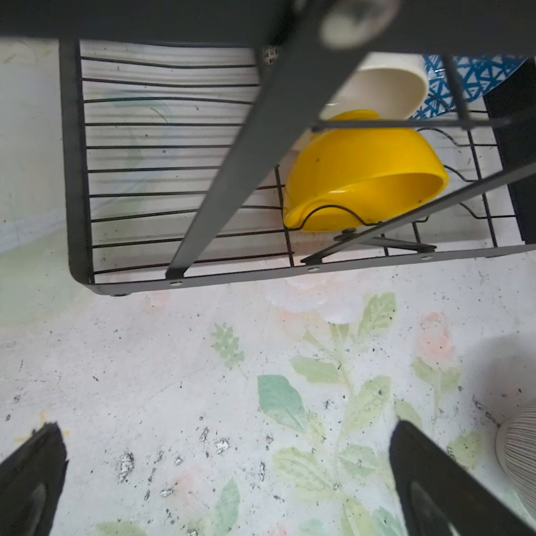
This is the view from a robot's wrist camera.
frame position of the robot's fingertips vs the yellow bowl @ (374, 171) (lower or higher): lower
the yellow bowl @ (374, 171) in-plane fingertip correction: 0.09 metres to the right, 0.04 metres up
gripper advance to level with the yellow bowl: 0.13 metres
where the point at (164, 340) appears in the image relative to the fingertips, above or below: above
